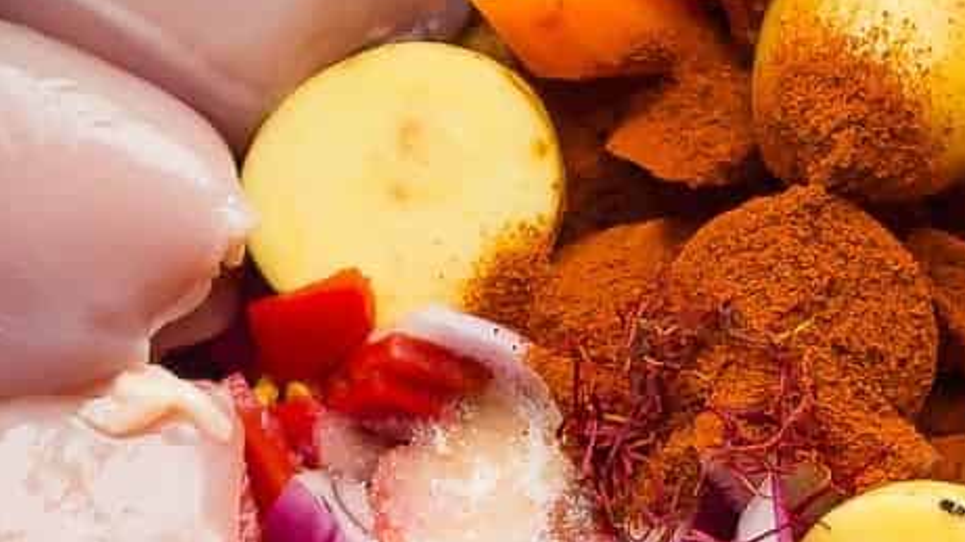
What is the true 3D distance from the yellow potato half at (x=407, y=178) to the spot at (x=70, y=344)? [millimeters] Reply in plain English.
Just about 49 millimeters.
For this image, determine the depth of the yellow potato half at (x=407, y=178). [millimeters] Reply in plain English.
It's roughly 574 millimeters from the lens.
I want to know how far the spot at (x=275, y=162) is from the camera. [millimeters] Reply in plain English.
577 millimeters.
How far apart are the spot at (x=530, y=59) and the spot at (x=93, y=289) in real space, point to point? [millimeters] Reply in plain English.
approx 66 millimeters
